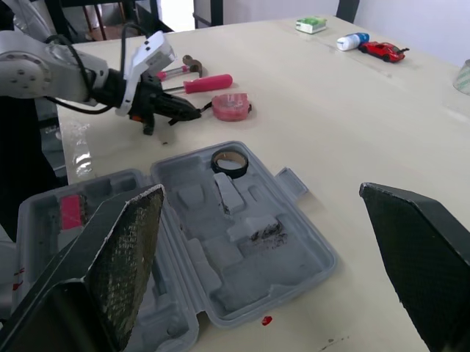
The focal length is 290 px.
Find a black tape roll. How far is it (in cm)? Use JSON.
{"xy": [224, 154], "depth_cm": 35.9}
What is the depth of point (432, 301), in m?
0.066
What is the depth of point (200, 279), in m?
0.246
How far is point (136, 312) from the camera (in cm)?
7.3
